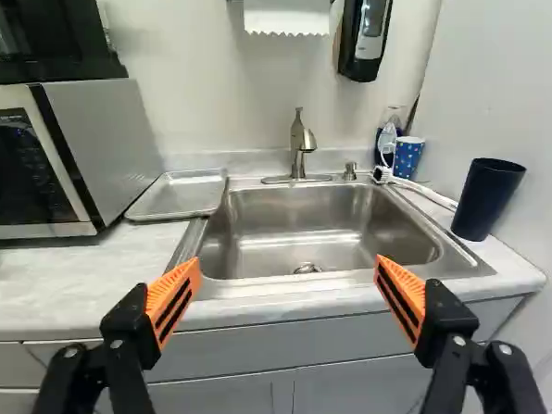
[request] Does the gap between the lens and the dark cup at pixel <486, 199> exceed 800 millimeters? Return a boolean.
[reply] false
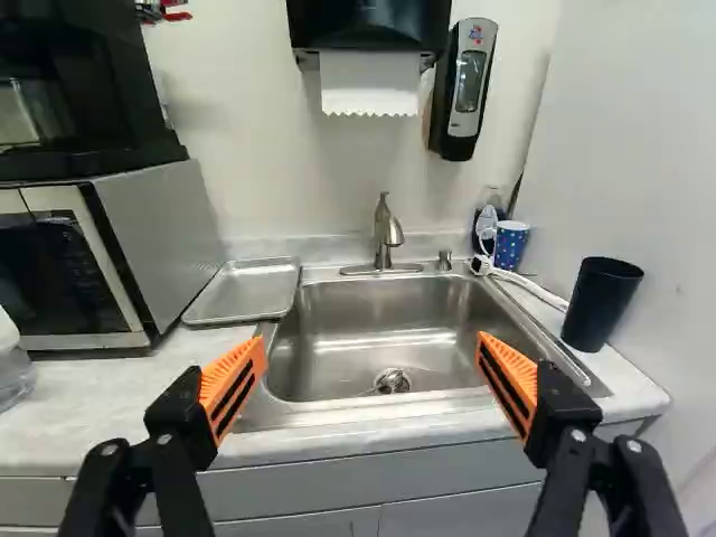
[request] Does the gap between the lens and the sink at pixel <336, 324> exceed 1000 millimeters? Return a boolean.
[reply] false
